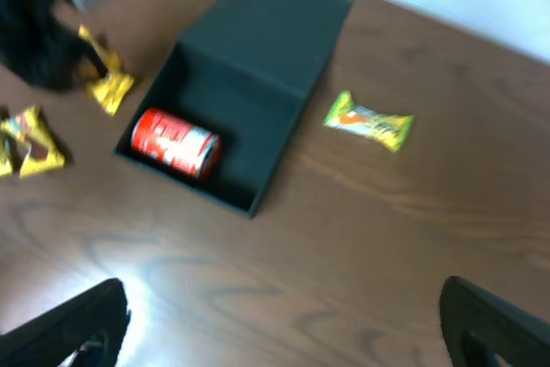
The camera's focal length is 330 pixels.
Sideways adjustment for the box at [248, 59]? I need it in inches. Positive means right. -1.8
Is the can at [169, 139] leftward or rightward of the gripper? left
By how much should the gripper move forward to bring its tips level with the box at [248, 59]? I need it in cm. 41.9
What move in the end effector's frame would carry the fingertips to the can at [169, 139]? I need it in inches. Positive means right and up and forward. -5.8, -2.3, 13.7
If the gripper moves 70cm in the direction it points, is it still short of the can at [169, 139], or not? no
